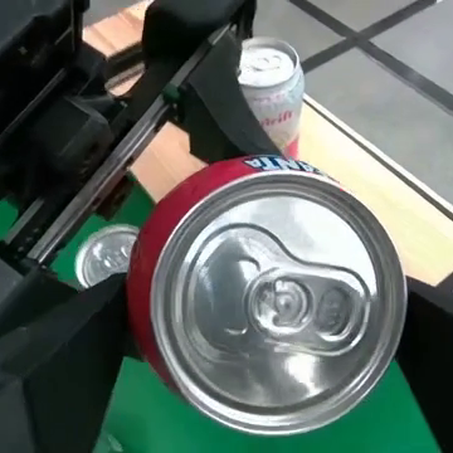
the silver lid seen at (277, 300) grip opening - 5 cm.
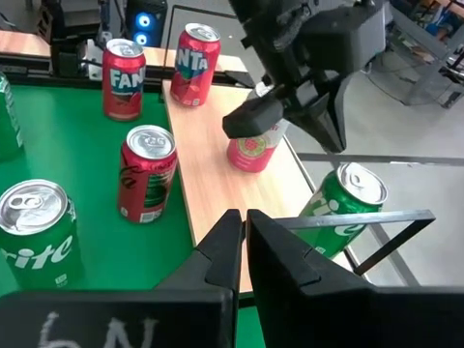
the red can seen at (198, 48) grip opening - 6 cm.
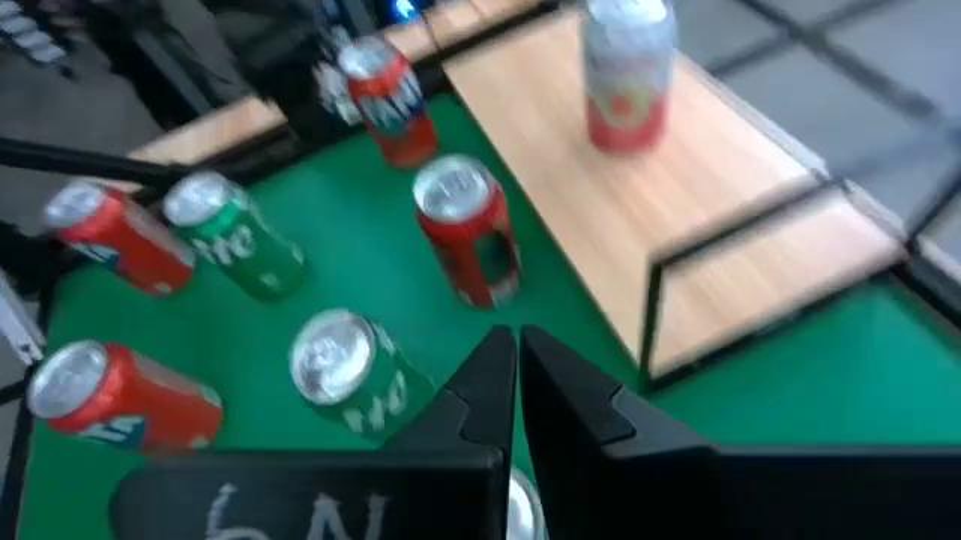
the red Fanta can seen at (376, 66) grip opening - 6 cm.
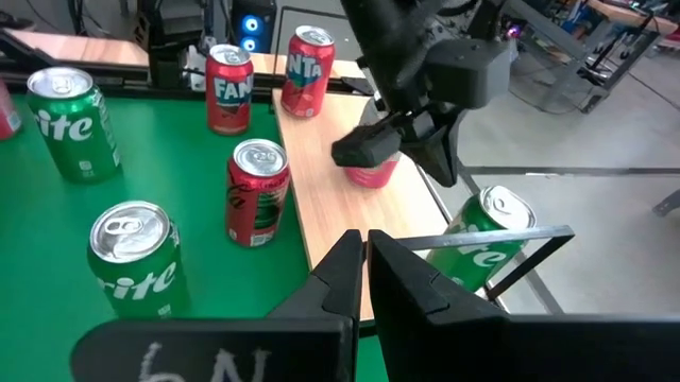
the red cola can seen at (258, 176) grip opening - 6 cm.
